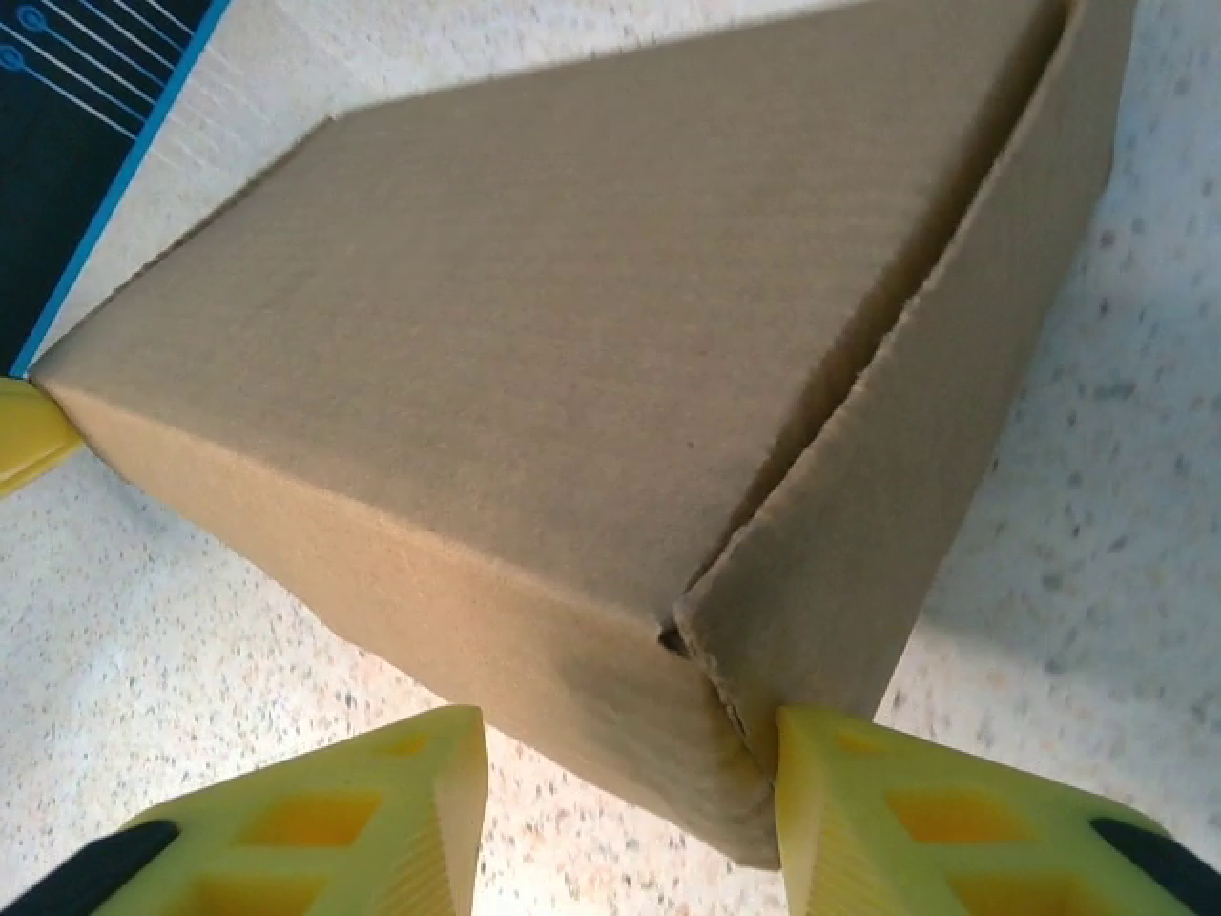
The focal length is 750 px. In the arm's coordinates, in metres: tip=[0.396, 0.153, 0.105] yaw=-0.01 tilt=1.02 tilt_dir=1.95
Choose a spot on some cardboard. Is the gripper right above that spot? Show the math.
Cardboard: at (596, 376)
Where the gripper would land: (641, 745)
Error right in the image ≈ 0.000 m
Error up in the image ≈ 0.050 m
Image right, in the arm's axes = (cos(yaw), sin(yaw)) = (cos(-0.01), sin(-0.01)) = (1.000, -0.010)
Image up, in the arm's axes = (-sin(yaw), cos(yaw)) = (0.010, 1.000)
Move = error right × image right + error up × image up = 0.000 × (1.000, -0.010) + 0.050 × (0.010, 1.000) = (0.001, 0.050) m
New position = tip + move = (0.396, 0.153) + (0.001, 0.050) = (0.397, 0.203) m
Length of the move = √(0.001² + 0.050²) = 0.050 m
Lined up (within 0.02 m)? 0.050 ≥ 0.02, so no
